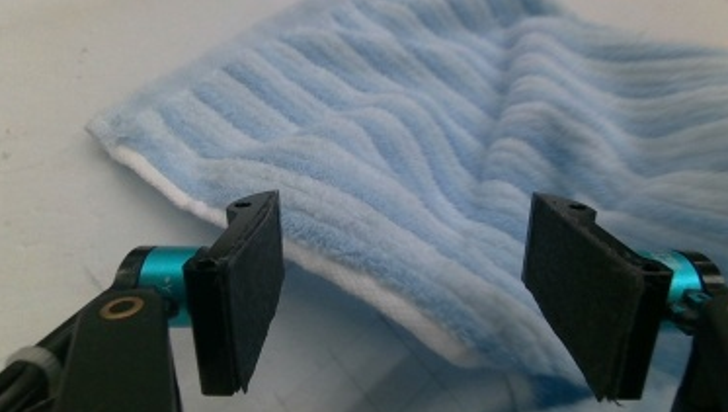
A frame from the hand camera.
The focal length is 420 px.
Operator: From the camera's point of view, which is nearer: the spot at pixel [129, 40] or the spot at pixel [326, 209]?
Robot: The spot at pixel [326, 209].
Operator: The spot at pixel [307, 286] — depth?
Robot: ~13.2 cm.
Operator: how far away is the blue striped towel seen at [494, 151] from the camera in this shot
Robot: ~18.9 cm.
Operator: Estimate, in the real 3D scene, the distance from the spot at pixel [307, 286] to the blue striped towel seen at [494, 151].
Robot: ~10.7 cm.
